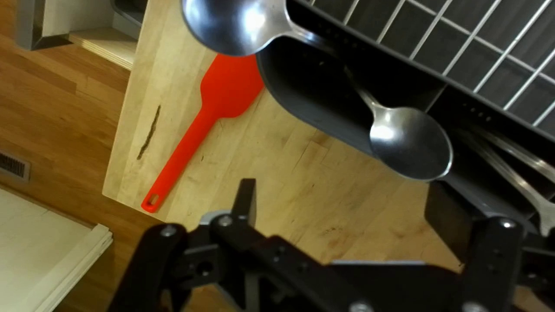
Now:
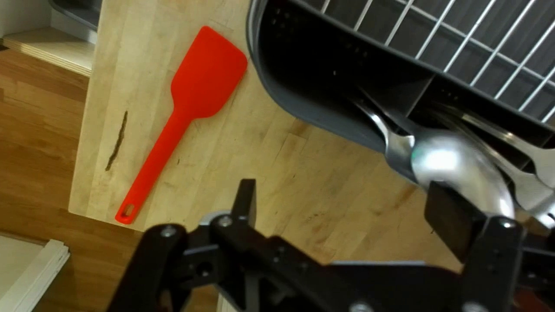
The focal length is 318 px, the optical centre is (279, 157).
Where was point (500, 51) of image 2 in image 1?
[543, 71]
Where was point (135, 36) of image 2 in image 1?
[173, 36]
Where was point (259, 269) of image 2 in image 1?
on the gripper
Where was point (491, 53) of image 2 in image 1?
[532, 72]
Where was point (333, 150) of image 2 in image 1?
[355, 163]
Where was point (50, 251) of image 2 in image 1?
[96, 234]
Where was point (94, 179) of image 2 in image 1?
[126, 166]
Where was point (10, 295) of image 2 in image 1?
[57, 269]
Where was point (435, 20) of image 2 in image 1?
[468, 33]
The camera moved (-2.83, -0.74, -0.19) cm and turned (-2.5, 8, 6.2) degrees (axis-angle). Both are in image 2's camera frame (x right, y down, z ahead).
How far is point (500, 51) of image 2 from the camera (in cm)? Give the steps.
Same point in image 1: (543, 71)
Lens distortion: small
Corrected for the turn = (543, 71) rotated by (2.5, -8, -6.2) degrees = (468, 41)
Parallax in x = 468 - 500 = -32 px
Pixels from centre = 468 - 279 = 189 px
Depth = (focal length · move right - pixels from centre · move ahead) / parallax = (318 · (-2.83) - 189 · (-0.19)) / (-32) = (-899.94 - (-35.91)) / (-32) = -864.03 / (-32) = 27.0 cm
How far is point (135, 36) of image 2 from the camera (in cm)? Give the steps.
Same point in image 1: (173, 36)
Lens distortion: small
Corrected for the turn = (173, 36) rotated by (2.5, -8, -6.2) degrees = (104, 27)
Parallax in x = 104 - 135 = -31 px
Pixels from centre = 104 - 279 = -175 px
Depth = (focal length · move right - pixels from centre · move ahead) / parallax = (318 · (-2.83) - (-175) · (-0.19)) / (-31) = (-899.94 - 33.25) / (-31) = -933.19 / (-31) = 30.1 cm
